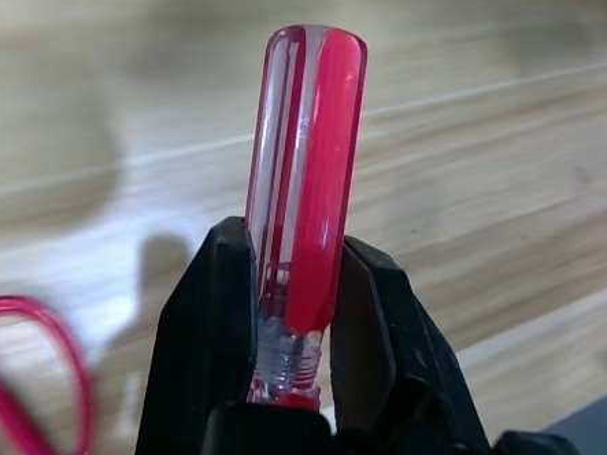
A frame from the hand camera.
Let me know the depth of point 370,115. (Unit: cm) Somewhere near 29.7 centimetres.
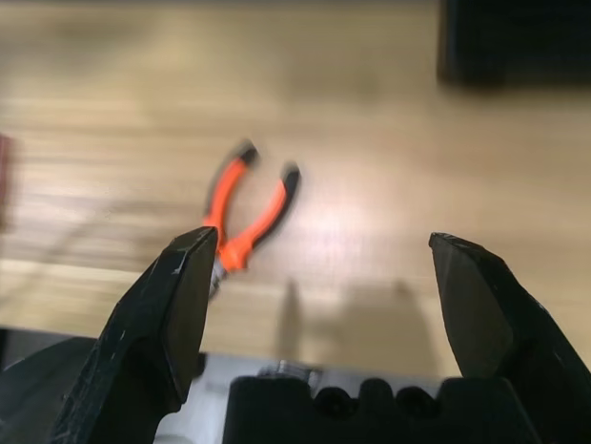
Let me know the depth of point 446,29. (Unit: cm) Somewhere near 26.5 centimetres.
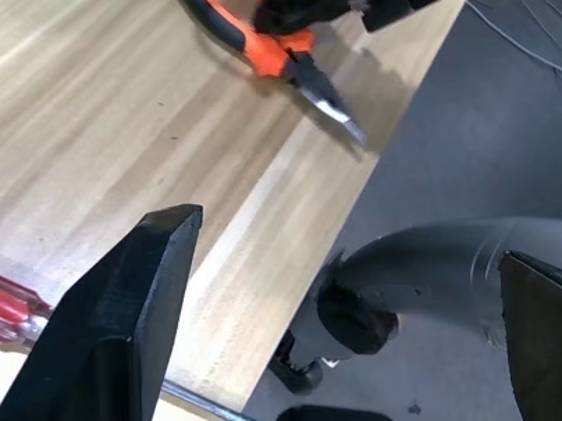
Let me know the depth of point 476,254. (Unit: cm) Somewhere near 41.3 centimetres.
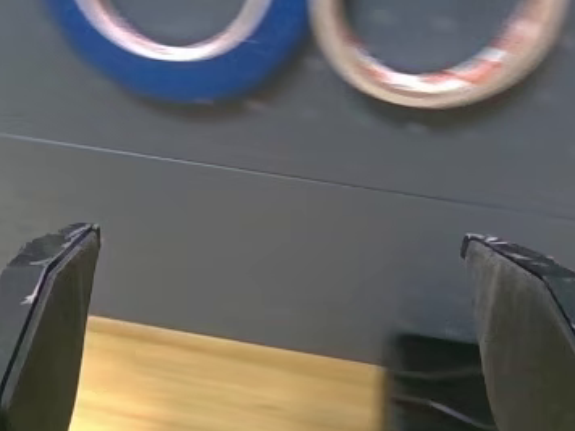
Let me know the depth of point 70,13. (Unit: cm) Somewhere near 26.7 centimetres.
